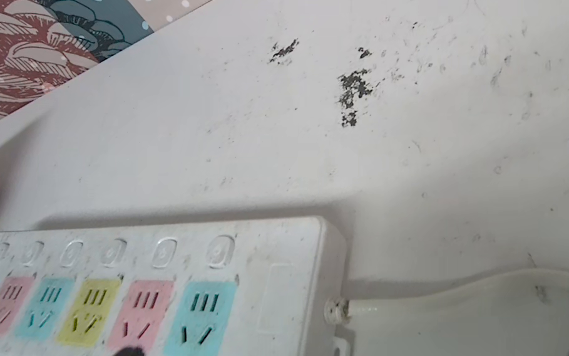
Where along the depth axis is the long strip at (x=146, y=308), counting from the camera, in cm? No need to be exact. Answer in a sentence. The distance from the camera to the long strip at (x=146, y=308) is 25 cm.
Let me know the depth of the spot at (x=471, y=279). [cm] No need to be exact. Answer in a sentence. In this image, the depth of the spot at (x=471, y=279) is roughly 19 cm.
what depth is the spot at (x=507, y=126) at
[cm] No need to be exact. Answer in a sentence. The estimated depth of the spot at (x=507, y=126) from the camera is 21 cm.
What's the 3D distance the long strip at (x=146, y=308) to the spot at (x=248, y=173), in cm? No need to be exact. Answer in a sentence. Between the long strip at (x=146, y=308) and the spot at (x=248, y=173), the distance is 10 cm.
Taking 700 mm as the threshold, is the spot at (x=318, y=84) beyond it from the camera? No.
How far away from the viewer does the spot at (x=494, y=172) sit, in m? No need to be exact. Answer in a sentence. The distance from the camera to the spot at (x=494, y=172) is 0.20 m.
